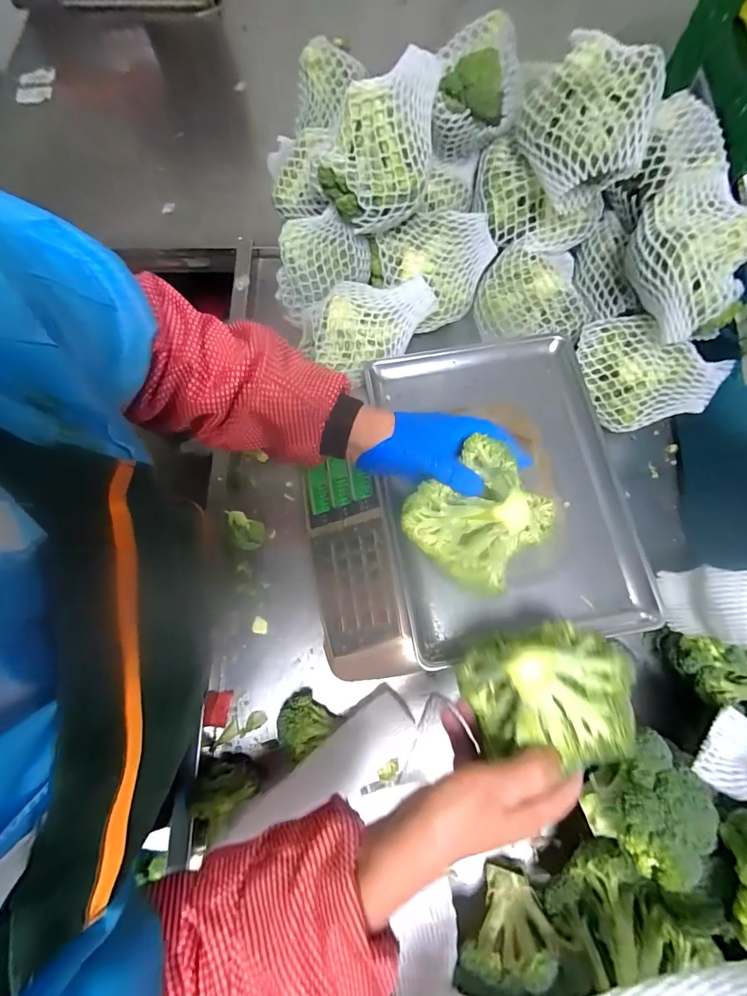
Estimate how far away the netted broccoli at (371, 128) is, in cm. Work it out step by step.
Endpoints: (423, 50), (350, 224)
Real size ~ 21.7 cm
Size in pixels = sqrt((423 - 350)**2 + (224 - 50)**2) = 189 px
Focal length ~ 410 px
Depth = focal length * real size / size in pixels = 410 * 21.7 / 189 = 47.1 cm
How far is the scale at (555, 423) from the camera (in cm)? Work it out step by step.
Endpoints: (308, 535), (619, 481)
Real size ~ 36.2 cm
Size in pixels = sqrt((619 - 308)**2 + (535 - 481)**2) = 316 px
Depth = focal length * real size / size in pixels = 410 * 36.2 / 316 = 47.0 cm
